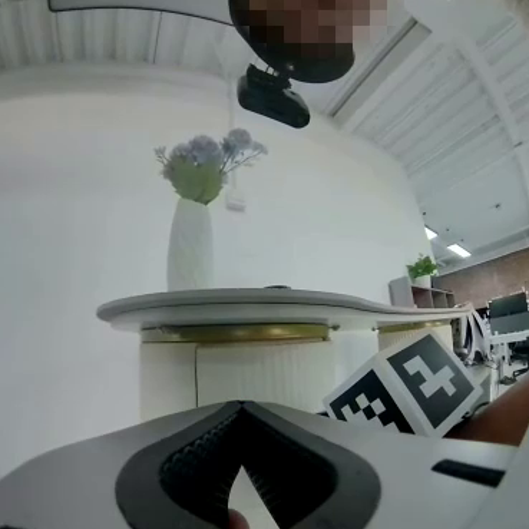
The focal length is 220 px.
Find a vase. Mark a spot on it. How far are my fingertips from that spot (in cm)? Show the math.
Where the fingertips would meet: at (256, 391), depth ≈ 11.0 cm
Vase: at (191, 230), depth ≈ 32.8 cm
Ahead = object depth - fingertip depth = 32.8 - 11.0 = 21.8 cm
Right of the fingertips ≈ -8.8 cm
Down from the fingertips ≈ -15.1 cm
Straight-line distance = √(ahead² + right² + down²) = √(21.8² + (-8.8)² + (-15.1)²) = 27.9 cm
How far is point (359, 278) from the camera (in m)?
1.167
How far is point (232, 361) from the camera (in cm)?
27.9
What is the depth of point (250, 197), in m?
1.020
